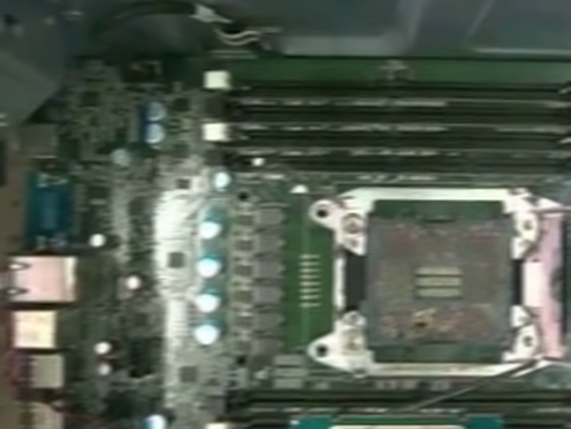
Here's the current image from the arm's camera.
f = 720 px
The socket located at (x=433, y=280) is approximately 4 in in width.
